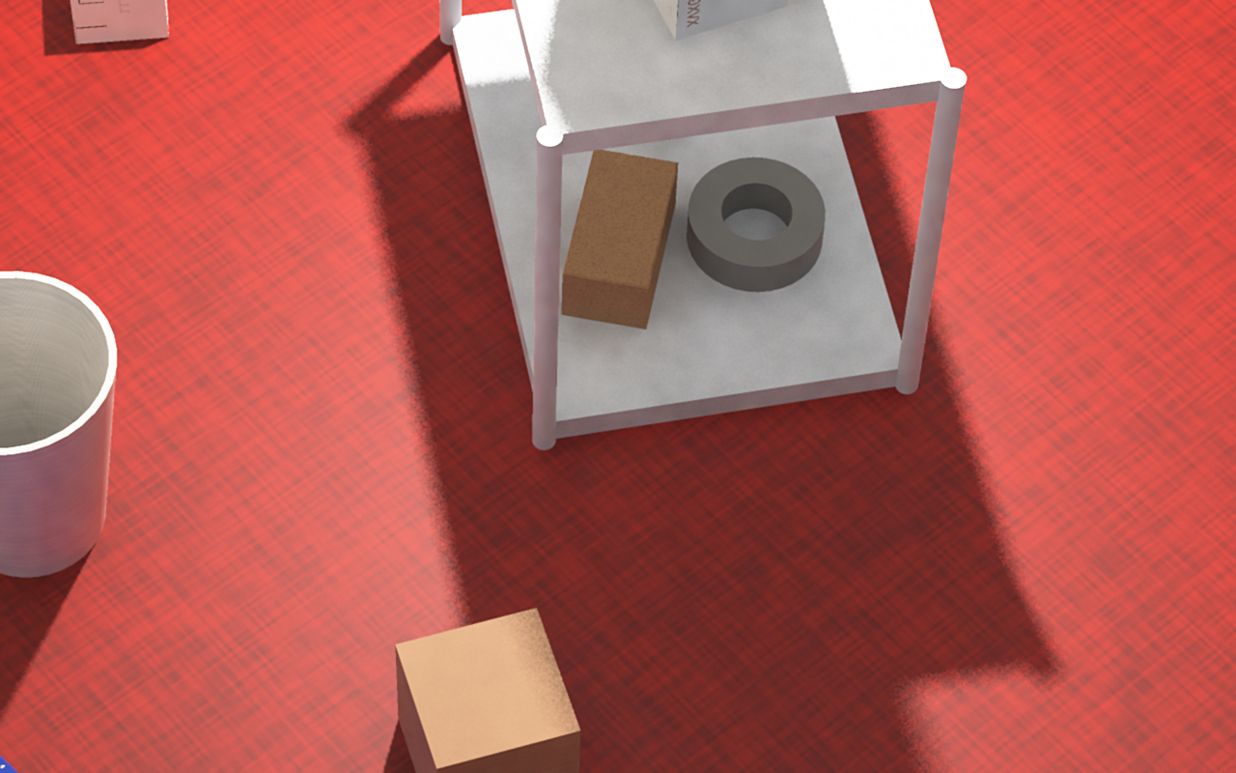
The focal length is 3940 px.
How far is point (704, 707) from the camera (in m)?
1.651
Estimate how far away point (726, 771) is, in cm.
163.4
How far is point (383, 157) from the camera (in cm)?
181.3
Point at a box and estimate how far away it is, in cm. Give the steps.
Pixel: (619, 239)
Edges: (599, 321), (638, 155)
Span in pixels = sqrt((638 - 599)^2 + (321 - 155)^2) = 171 px
Actual span ≈ 7.8 cm
Distance from the camera = focal length * actual span / span in pixels = 3940 * 7.8 / 171 = 179.7 cm
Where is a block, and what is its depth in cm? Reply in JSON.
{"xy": [487, 701], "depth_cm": 158.2}
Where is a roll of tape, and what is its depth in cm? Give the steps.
Pixel: (748, 255)
Edges: (688, 224), (824, 224)
Span in pixels = 824 - 688 = 136 px
Actual span ≈ 6.1 cm
Distance from the camera = focal length * actual span / span in pixels = 3940 * 6.1 / 136 = 176.7 cm
